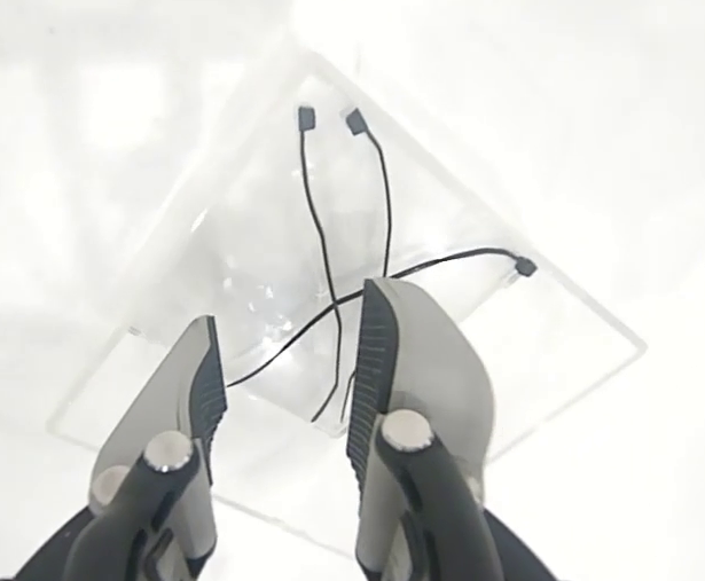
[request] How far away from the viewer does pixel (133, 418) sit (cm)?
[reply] Estimated at 9.1 cm.
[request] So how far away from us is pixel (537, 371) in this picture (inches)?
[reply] Somewhere near 6.9 in.
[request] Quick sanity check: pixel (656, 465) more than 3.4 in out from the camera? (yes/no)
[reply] yes
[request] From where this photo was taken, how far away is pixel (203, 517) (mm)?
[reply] Maybe 82 mm.
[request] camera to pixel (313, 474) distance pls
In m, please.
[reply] About 0.187 m from the camera.
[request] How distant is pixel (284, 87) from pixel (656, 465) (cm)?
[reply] Around 19.8 cm, point to point.
